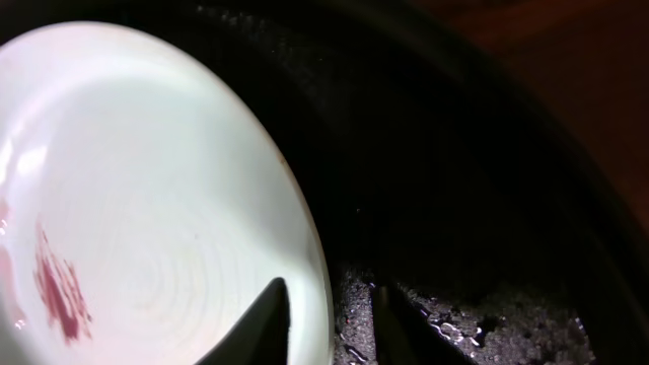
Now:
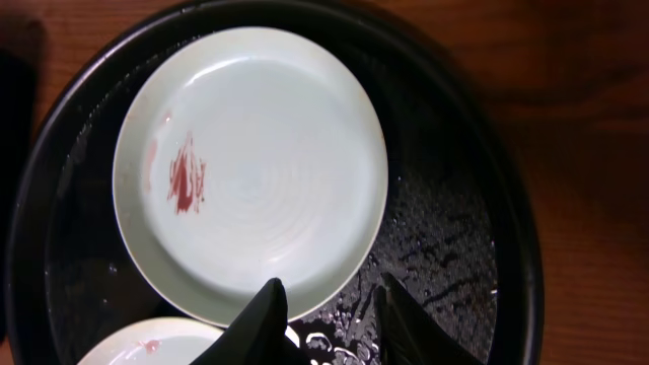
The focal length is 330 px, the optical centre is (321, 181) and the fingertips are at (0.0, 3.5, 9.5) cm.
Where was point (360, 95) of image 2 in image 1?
[218, 84]
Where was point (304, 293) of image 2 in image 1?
out of view
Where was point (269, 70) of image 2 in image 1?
[98, 94]
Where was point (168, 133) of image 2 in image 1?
[16, 234]
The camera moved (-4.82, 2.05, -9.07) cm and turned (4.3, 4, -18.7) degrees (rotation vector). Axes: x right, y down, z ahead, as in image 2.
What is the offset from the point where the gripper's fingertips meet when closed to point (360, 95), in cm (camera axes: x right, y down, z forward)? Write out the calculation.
Same point in image 1: (218, 84)
Lens distortion: small
With the camera's turn undone = (218, 84) rotated by (-4.3, -4, 18.7) degrees = (228, 77)
Parallax in x = 228 - 360 = -132 px
Pixels from centre = 228 - 321 = -93 px
Depth = (focal length * move right - pixels from centre * move ahead) / parallax = (330 * (-4.82) - (-93) * (-9.07)) / (-132) = (-1590.6 - 843.51) / (-132) = -2434.11 / (-132) = 18.4 cm
Right of the camera = (x - centre x) * depth / focal length = (360 - 321) * 18.4 / 330 = 2.2 cm
Down from the camera = (y - centre y) * depth / focal length = (95 - 181) * 18.4 / 330 = -4.8 cm
From the fingertips = (right, down, depth) - fingertips = (2.2, -4.8, 18.4) - (0.0, 3.5, 9.5) = (2.2, -8.3, 8.9) cm
Between the fingers? no
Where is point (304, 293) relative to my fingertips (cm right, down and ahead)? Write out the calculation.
Same point in image 1: out of view, so can't triangulate
Estimated depth ~ 20.0 cm
Right of the camera = (x - centre x) * depth / focal length = (304 - 321) * 20.0 / 330 = -1.0 cm
Down from the camera = (y - centre y) * depth / focal length = (293 - 181) * 20.0 / 330 = 6.8 cm
From the fingertips = (right, down, depth) - fingertips = (-1.0, 6.8, 20.0) - (0.0, 3.5, 9.5) = (-1.0, 3.3, 10.5) cm
Between the fingers? no
